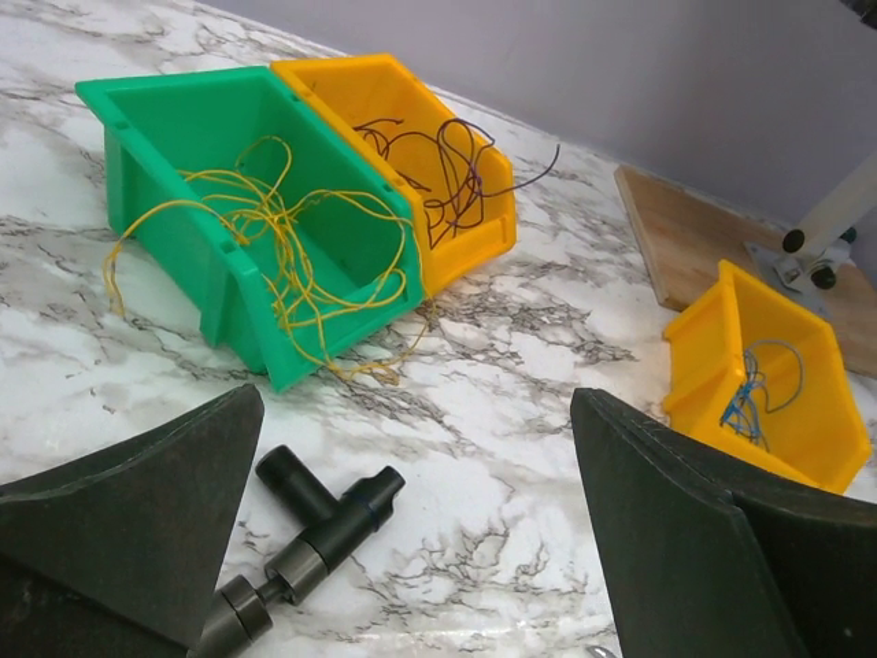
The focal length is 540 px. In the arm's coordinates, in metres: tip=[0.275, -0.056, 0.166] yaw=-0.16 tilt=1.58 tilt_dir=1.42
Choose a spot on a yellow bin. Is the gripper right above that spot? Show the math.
Yellow bin: at (817, 437)
Spot straight below the gripper: (310, 551)
Gap right in the picture ≈ 0.352 m
Gap up in the picture ≈ 0.119 m
Picture right, in the arm's axes = (cos(yaw), sin(yaw)) = (cos(-0.16), sin(-0.16)) = (0.987, -0.159)
Picture up, in the arm's axes = (-sin(yaw), cos(yaw)) = (0.159, 0.987)
Move = gap right × picture right + gap up × picture up = 0.352 × (0.987, -0.159) + 0.119 × (0.159, 0.987) = (0.366, 0.061) m
Goal = tip + move = (0.275, -0.056) + (0.366, 0.061) = (0.641, 0.005) m
Distance to move = √(0.366² + 0.061²) = 0.371 m
Lined up (within 0.02 m)? 0.371 ≥ 0.02, so no
